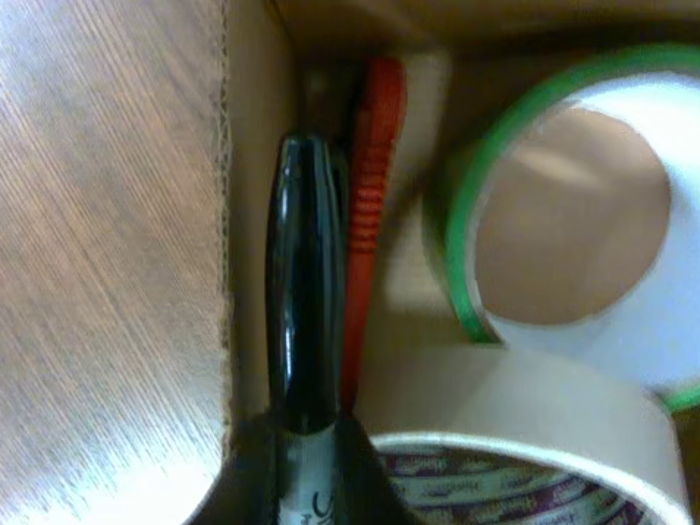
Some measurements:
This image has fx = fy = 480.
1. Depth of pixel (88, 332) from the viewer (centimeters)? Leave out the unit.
17.9
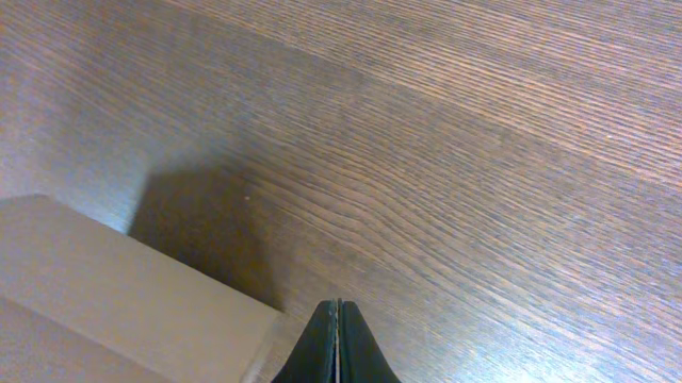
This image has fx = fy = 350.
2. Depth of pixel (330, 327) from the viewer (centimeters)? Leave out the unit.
7.7
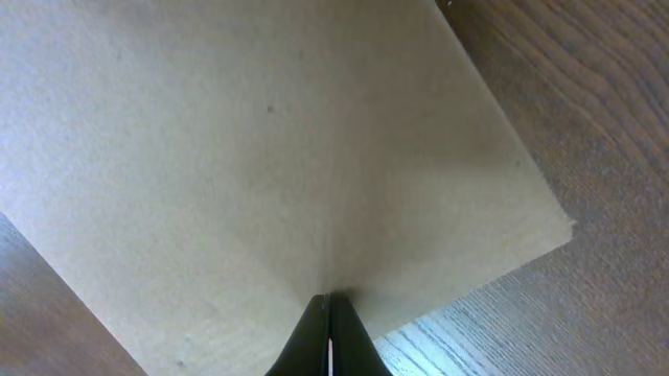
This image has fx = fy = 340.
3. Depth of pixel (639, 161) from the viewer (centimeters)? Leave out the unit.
16.5
